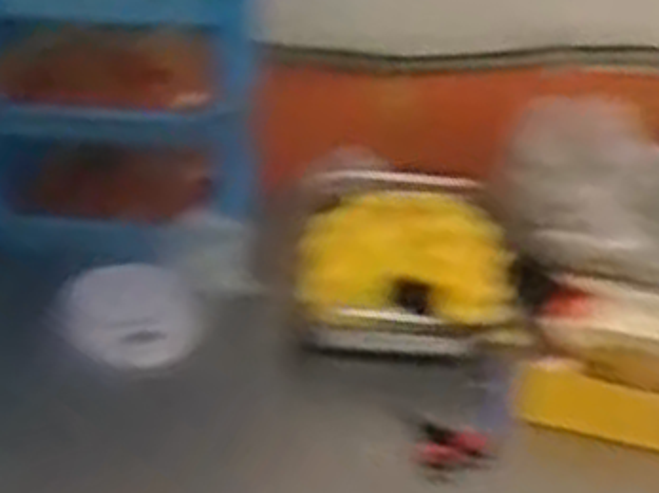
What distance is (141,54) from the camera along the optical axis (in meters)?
1.556

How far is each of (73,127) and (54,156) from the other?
0.122ft

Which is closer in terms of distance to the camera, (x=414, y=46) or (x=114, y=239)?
(x=114, y=239)

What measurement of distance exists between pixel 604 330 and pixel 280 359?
317mm

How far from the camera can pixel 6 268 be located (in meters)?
1.513

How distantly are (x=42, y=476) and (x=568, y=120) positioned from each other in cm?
70.5

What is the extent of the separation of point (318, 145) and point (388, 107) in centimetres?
9.3

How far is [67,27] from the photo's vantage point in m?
1.550

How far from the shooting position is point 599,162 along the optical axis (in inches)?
64.04

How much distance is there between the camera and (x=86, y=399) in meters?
1.446

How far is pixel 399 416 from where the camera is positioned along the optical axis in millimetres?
1459

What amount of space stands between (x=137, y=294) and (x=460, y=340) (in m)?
0.325

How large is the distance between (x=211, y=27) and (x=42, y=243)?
29.5 centimetres

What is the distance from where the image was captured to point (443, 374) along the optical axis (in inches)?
56.59

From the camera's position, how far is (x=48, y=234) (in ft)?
5.043

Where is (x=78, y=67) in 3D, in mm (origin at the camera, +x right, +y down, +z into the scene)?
(-275, -196, 1550)

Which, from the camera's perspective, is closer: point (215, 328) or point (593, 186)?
point (215, 328)

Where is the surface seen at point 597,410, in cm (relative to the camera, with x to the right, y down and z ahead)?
(24.8, 15.2, 137.0)

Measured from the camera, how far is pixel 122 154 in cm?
155.1

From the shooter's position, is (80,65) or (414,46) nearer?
(80,65)

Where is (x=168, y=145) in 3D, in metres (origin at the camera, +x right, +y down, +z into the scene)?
(-0.177, -0.111, 1.561)
